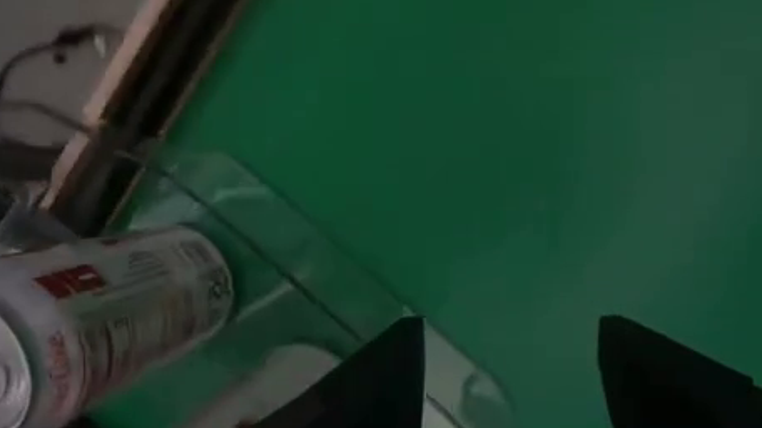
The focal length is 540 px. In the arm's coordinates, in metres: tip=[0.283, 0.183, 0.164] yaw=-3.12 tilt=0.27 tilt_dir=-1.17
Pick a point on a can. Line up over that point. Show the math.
Can: at (77, 331)
Where the gripper would land: (512, 256)
Gap right in the image ≈ -0.146 m
Gap up in the image ≈ -0.015 m
Image right, in the arm's axes = (cos(yaw), sin(yaw)) = (cos(-3.12), sin(-3.12)) = (-1.000, -0.022)
Image up, in the arm's axes = (-sin(yaw), cos(yaw)) = (0.022, -1.000)
Move = gap right * image right + gap up * image up = -0.146 * (-1.000, -0.022) + (-0.015) * (0.022, -1.000) = (0.146, 0.018) m
Goal = tip + move = (0.283, 0.183) + (0.146, 0.018) = (0.429, 0.201) m
Distance to move = sqrt(0.146^2 + 0.018^2) = 0.147 m
Lined up already (within 0.02 m)? 0.147 >= 0.02, so no
